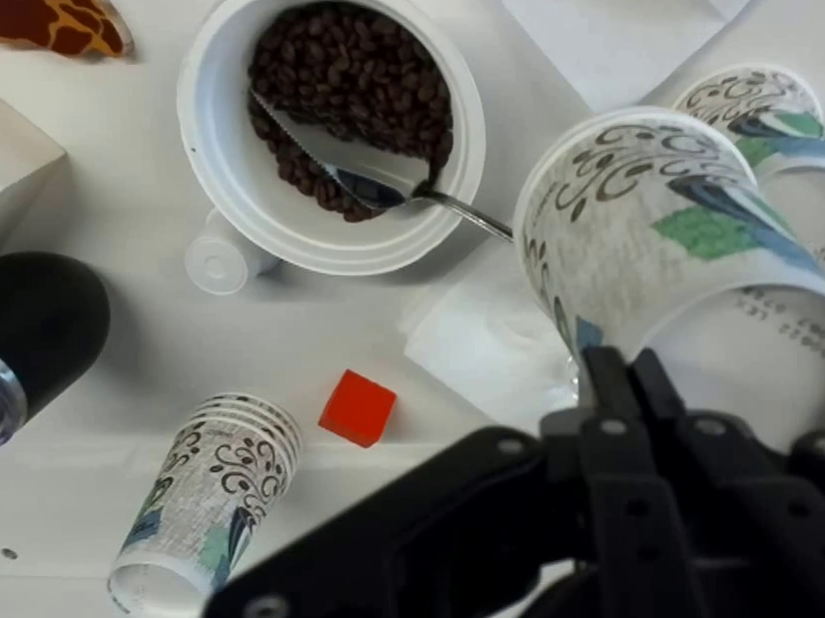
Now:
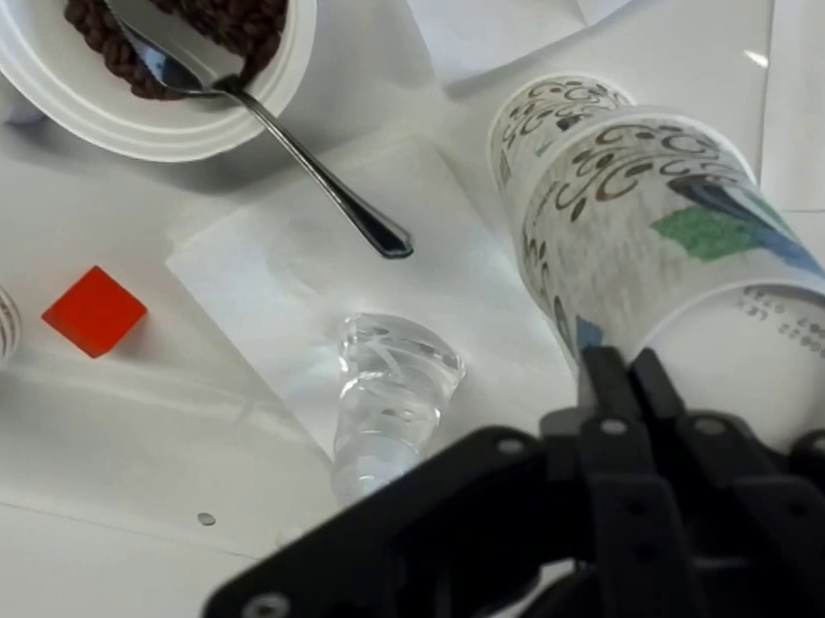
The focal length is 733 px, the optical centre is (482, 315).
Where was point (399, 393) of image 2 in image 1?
hidden
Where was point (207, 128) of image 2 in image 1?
[413, 232]
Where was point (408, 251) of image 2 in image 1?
hidden
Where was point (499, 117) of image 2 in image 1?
hidden
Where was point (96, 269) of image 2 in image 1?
[348, 371]
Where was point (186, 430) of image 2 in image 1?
hidden
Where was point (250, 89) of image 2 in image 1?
[438, 186]
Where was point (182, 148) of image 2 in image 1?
[397, 256]
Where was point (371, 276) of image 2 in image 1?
hidden
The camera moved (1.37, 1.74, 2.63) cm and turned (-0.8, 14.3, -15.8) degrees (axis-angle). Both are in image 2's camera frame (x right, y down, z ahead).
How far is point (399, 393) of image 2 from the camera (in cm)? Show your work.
In image 1: hidden, so can't triangulate
Depth by eye ≈ 41.4 cm
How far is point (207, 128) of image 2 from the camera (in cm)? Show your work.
In image 1: (413, 232)
Lens distortion: small
With the camera's turn undone = (413, 232) rotated by (0.8, -14.3, 15.8) degrees = (251, 174)
Disparity in y = 174 - 128 = 46 px
Pixels from centre = 174 - 315 = -141 px
Depth = (focal length × move down - pixels from centre × move ahead) / disparity = (733 × 1.74 - (-141) × 2.63) / 46 = (1275.42 - (-370.83)) / 46 = 1646.25 / 46 = 35.8 cm
